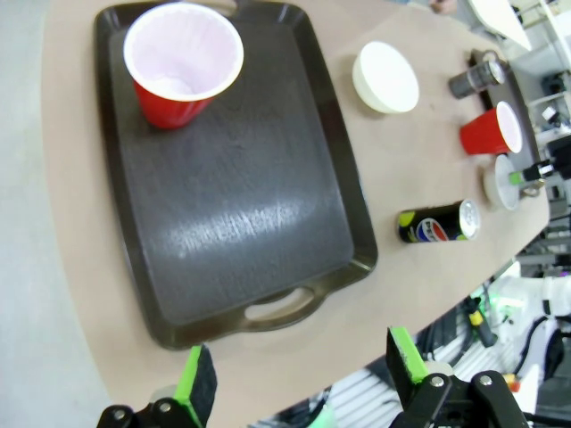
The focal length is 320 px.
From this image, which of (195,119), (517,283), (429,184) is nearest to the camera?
(195,119)

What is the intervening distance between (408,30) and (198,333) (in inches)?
25.53

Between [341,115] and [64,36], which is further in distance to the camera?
[341,115]

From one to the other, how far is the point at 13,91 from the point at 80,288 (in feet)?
0.773

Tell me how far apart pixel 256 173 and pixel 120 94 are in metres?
0.183

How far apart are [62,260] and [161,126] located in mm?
175

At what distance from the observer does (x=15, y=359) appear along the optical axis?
0.791ft

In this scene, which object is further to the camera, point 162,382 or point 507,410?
point 162,382

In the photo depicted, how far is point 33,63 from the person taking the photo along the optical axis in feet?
0.862

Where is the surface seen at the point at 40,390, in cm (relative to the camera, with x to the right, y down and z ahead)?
(-26.1, 18.6, 25.0)

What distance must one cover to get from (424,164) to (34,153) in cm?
55.6

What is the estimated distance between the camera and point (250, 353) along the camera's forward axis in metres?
0.362

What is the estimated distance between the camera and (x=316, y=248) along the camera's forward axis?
0.401m

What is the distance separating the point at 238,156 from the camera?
368 millimetres

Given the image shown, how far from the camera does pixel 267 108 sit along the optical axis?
389 millimetres

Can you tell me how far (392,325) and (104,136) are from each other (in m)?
0.448

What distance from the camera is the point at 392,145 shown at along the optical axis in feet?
1.557

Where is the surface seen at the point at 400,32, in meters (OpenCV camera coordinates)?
(0.236, -0.366, 0.525)

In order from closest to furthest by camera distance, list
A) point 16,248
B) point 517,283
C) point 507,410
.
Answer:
point 507,410, point 16,248, point 517,283

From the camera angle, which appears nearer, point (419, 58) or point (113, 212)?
point (113, 212)

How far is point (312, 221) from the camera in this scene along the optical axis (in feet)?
1.318

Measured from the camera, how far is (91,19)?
0.960 feet

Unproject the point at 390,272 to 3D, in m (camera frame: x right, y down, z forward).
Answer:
(0.163, 0.075, 0.450)
